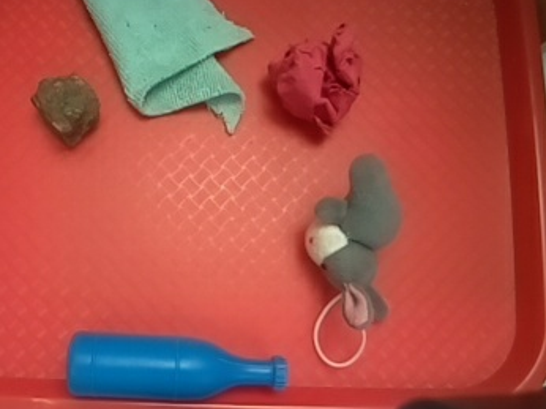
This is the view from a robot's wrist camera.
**Question:** Less than 10 cm between the lens and the spot at (459, 73)? Yes or no?
**Answer:** no

**Question:** Give me the depth of the rough brown-grey rock at (67, 109). In cm, please.
**Answer:** 25.0

**Question:** 40 cm: is the red plastic tray at (26, 292) farther than that from the camera? Yes or no?
**Answer:** no

**Question:** Which of the spot at (234, 387) and the spot at (276, 5) is at the greater distance from the camera?
**Answer:** spot at (276, 5)

**Question:** Could you check if the folded teal cloth at (160, 35) is closer to the camera than 50 cm? Yes or no?
**Answer:** yes

**Question:** Find the real distance, not the image one, between the rough brown-grey rock at (67, 109) and the spot at (459, 73). In cm, please.
**Answer:** 21.9

